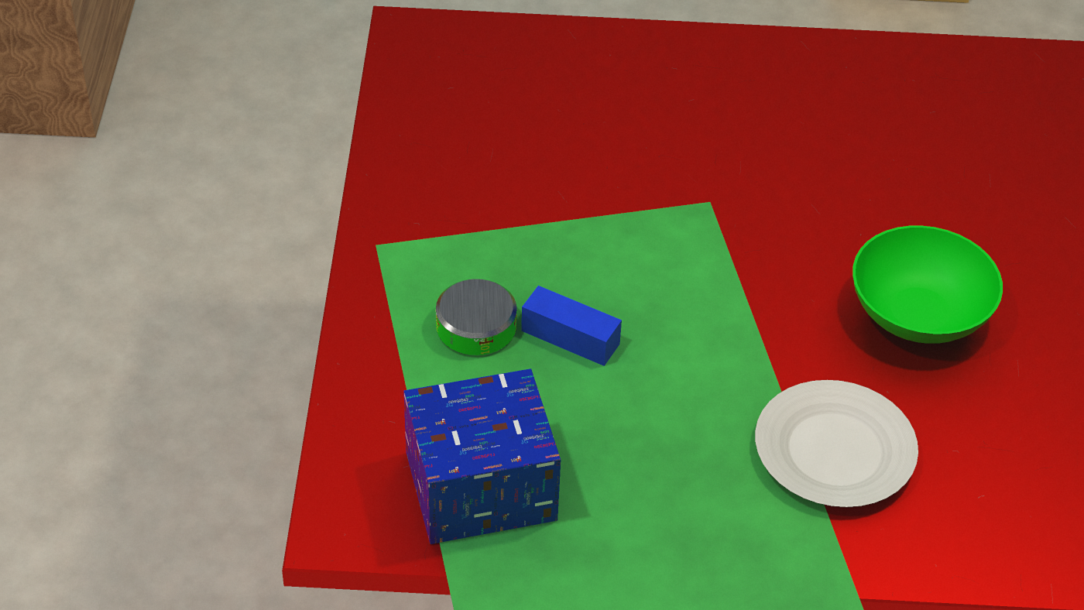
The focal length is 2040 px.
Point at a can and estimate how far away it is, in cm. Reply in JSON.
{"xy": [476, 316], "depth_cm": 212.3}
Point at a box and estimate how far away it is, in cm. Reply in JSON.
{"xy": [481, 455], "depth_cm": 191.9}
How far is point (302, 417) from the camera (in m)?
3.024
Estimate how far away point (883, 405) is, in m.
2.082
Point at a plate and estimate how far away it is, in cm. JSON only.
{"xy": [836, 443], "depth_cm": 206.0}
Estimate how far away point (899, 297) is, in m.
2.201
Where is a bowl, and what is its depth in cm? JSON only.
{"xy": [926, 283], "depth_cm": 221.5}
